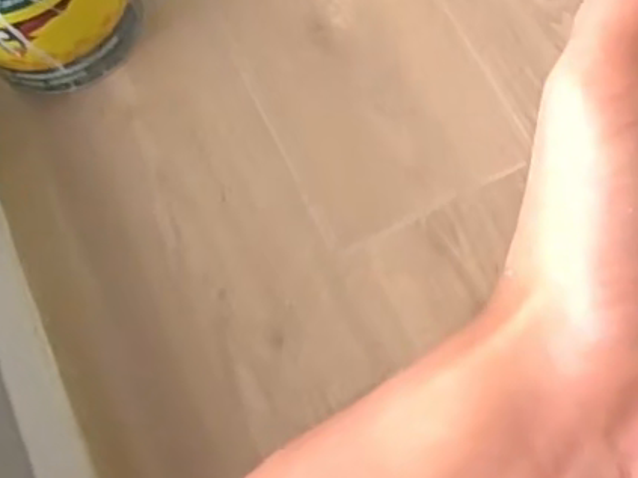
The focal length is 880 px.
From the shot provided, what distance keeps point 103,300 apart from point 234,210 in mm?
135

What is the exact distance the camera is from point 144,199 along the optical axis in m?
0.821

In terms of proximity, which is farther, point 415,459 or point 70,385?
point 70,385

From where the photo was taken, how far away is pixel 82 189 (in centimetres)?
84.1

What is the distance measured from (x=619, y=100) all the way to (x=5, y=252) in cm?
70.0

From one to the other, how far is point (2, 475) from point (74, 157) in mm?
323

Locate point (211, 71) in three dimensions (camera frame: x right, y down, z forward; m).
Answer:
(-0.101, -0.161, 0.847)

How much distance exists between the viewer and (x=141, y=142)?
84.3 cm

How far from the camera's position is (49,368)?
76.0cm

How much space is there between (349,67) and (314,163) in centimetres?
10.0

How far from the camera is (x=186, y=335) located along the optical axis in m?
0.768

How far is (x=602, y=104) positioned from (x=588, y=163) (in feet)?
0.044

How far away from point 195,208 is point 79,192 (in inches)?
4.58

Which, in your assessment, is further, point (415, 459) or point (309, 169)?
point (309, 169)

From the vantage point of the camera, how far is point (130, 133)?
84.9cm

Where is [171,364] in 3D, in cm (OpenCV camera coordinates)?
(-12.0, 10.2, 76.3)

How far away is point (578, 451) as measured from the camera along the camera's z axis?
19.1cm

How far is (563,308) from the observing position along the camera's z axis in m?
0.185

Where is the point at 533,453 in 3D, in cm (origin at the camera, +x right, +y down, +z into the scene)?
(4.6, 4.6, 19.1)

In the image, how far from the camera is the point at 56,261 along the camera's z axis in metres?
0.816
